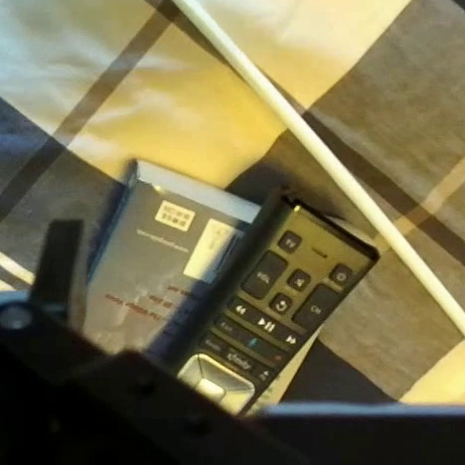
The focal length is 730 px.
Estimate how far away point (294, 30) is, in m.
0.315
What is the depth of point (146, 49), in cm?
32.0
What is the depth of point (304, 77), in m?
0.320
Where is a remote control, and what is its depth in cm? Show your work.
Location: (296, 263)
Endpoints: (219, 271), (310, 337)
Span in pixels = √((310 - 219)² + (337 - 271)²) = 112 px
True span ≈ 4.8 cm
Distance = focal length · true span / span in pixels = 730 · 4.8 / 112 = 31.3 cm
